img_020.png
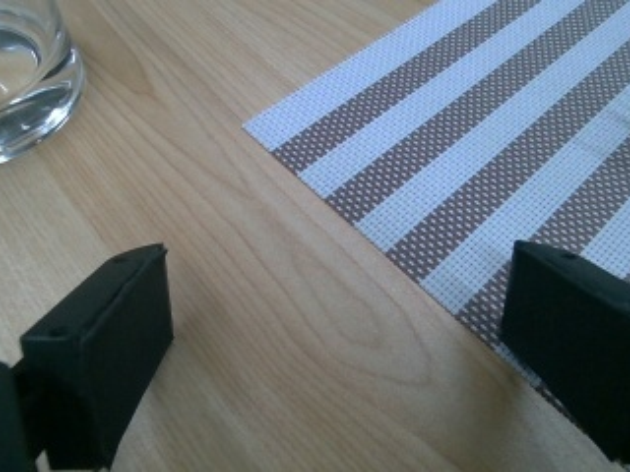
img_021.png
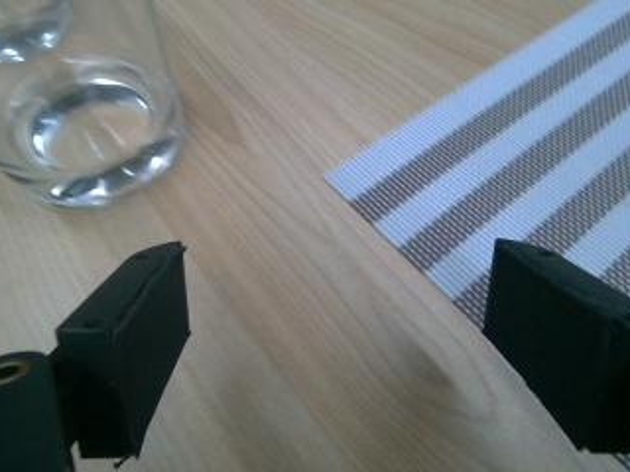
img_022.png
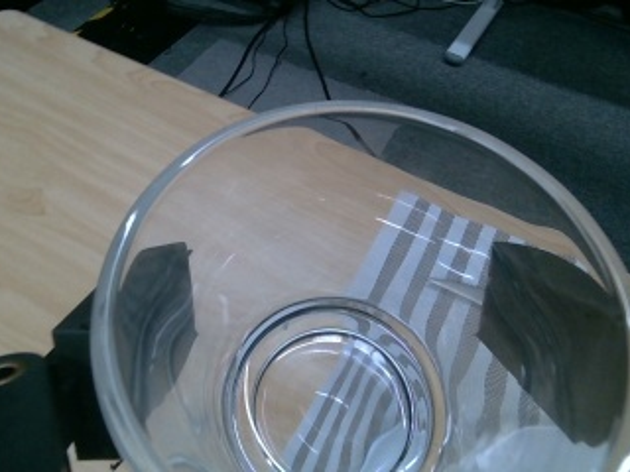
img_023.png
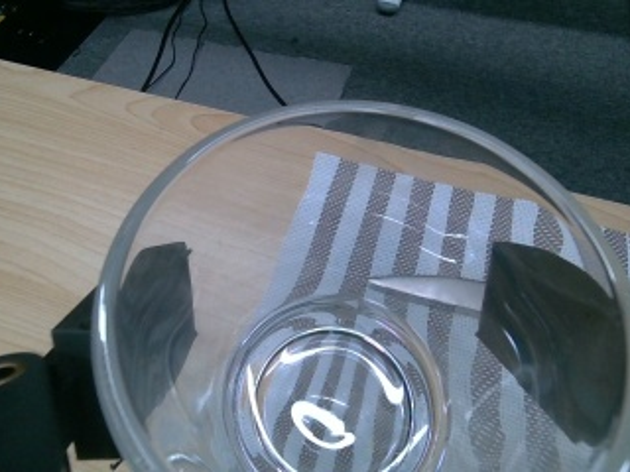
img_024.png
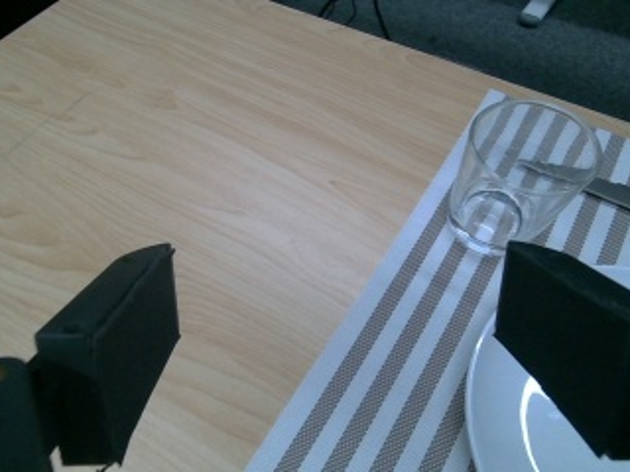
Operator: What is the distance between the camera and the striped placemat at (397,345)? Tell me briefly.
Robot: Around 282 mm.
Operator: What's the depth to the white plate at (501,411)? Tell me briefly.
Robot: Depth: 253 mm.
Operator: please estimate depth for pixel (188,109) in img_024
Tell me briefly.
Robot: Somewhere near 399 mm.
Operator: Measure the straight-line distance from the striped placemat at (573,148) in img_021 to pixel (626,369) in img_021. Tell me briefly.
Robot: Estimated: 119 mm.
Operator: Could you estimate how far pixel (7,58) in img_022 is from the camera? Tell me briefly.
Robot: About 425 mm.
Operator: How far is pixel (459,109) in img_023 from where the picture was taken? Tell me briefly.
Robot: Depth: 1155 mm.
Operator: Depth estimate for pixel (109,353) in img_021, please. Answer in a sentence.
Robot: That's 62 mm.
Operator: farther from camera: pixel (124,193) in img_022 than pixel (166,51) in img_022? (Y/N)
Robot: N
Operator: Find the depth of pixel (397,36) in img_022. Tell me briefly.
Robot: Estimated at 1535 mm.
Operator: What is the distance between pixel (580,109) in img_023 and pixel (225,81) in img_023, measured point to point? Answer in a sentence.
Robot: My estimate is 971 mm.
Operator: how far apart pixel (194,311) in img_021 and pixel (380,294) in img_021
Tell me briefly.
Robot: Somewhere around 56 mm.
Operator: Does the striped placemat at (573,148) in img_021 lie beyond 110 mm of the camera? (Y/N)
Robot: Y
